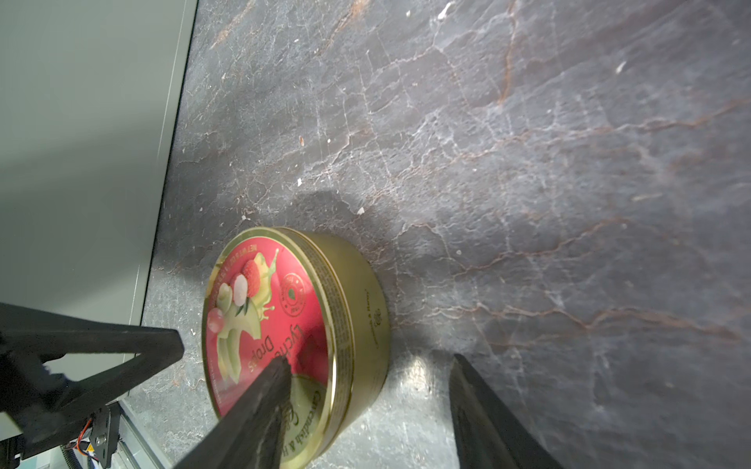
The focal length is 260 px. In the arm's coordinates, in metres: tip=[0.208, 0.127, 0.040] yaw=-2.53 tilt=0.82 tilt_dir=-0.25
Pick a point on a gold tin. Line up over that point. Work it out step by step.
Gold tin: at (340, 274)
Where the gripper would land: (405, 349)
Gap right in the picture ≈ -0.015 m
Gap up in the picture ≈ 0.033 m
Picture right, in the arm's axes = (cos(yaw), sin(yaw)) = (cos(-2.53), sin(-2.53)) = (-0.819, -0.574)
Picture up, in the arm's axes = (-sin(yaw), cos(yaw)) = (0.574, -0.819)
Move = gap right · picture right + gap up · picture up = -0.015 · (-0.819, -0.574) + 0.033 · (0.574, -0.819) = (0.031, -0.018) m
New position = tip + move = (0.208, 0.127) + (0.031, -0.018) = (0.239, 0.109) m
Length of the move = √(0.031² + (-0.018)²) = 0.036 m
Lined up already (within 0.02 m)? 0.036 ≥ 0.02, so no
